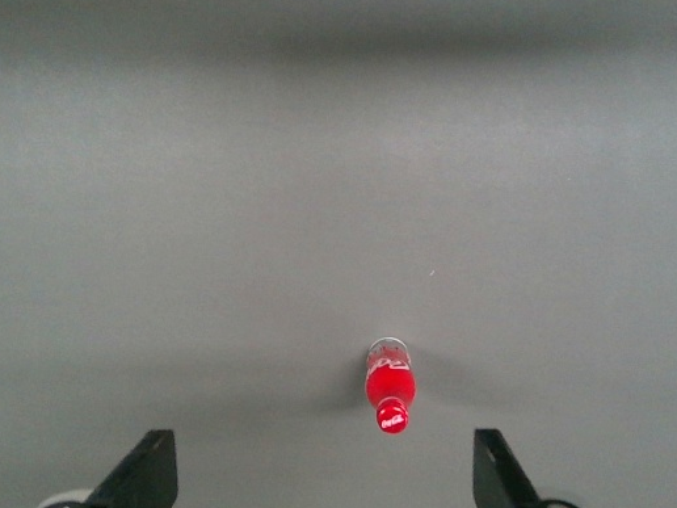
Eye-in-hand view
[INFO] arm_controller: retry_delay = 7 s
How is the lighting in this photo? Fairly dim, with soft shadows
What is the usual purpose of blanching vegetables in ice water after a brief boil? To stop them cooking further
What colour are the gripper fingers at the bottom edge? Black
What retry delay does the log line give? 7 s
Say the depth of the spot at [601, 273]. About 0.611 metres
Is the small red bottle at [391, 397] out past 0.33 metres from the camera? Yes
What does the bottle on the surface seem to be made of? Probably plastic
